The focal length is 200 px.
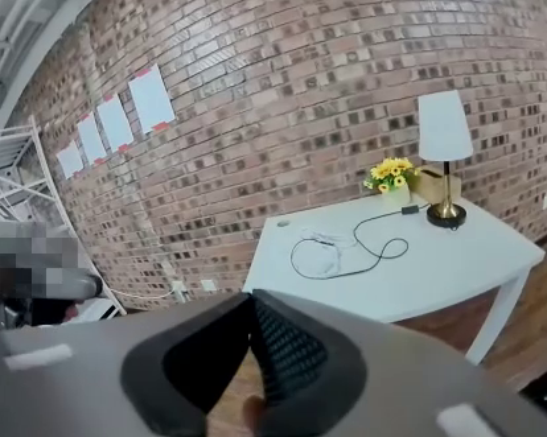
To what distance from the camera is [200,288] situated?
4.097ft

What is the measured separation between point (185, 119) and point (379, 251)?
930 millimetres

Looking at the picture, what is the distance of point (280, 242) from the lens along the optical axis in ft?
2.417

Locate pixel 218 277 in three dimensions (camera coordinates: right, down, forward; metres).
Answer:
(-0.330, 0.371, 1.183)

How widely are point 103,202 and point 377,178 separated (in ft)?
5.134

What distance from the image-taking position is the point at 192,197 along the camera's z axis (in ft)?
3.165

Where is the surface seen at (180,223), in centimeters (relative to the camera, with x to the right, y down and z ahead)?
(-52.0, 3.8, 104.5)

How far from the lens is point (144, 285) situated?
53.05 inches

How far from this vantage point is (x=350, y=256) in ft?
1.831

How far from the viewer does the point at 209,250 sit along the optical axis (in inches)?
43.21

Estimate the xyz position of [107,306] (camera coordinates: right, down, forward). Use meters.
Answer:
(-1.503, 0.881, 1.443)

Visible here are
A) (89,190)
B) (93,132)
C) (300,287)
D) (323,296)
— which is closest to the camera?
(323,296)

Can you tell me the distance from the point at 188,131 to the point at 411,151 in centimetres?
101.5

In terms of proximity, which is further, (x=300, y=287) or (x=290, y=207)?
(x=290, y=207)

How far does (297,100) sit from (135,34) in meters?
0.911

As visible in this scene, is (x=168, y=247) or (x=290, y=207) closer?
(x=290, y=207)

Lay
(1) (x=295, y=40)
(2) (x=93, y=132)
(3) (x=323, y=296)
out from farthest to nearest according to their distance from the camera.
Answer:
(2) (x=93, y=132)
(1) (x=295, y=40)
(3) (x=323, y=296)

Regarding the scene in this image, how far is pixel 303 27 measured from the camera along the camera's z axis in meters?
0.578

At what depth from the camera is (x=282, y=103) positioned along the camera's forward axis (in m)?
0.730

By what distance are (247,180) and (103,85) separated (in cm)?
100.5

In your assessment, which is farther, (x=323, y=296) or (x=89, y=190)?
(x=89, y=190)

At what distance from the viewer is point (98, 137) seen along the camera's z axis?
859 mm

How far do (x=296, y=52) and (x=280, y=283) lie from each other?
0.841 m
